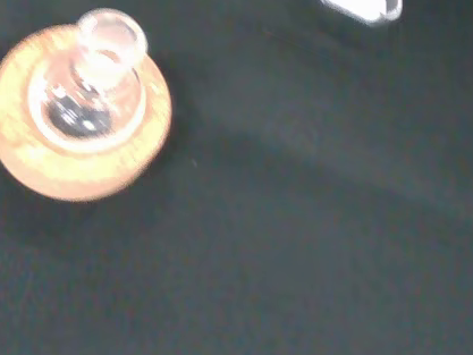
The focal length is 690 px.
Q: Which side of the frame should the arm head for if it wants to avoid the round-bottom flask @ <85, 91>: left or right?
A: right
Q: To tow the round-bottom flask @ <85, 91> closer to the centre of the photo, which side of it should the rope be tied to, left or right?
A: right
Q: Would tapping the black cloth @ <400, 191> from the left move it closer to the middle of the image?
A: no
